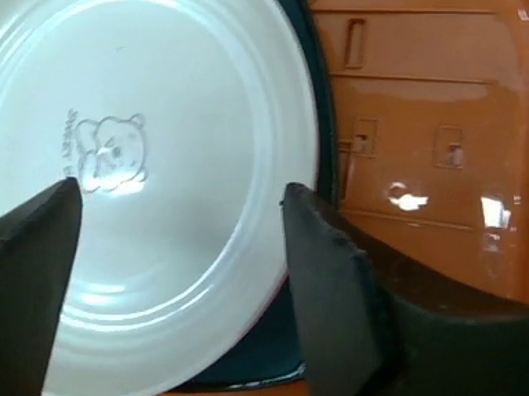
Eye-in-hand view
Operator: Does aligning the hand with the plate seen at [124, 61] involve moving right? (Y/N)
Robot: N.
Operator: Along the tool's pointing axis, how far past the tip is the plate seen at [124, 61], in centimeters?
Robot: Approx. 9.7 cm.
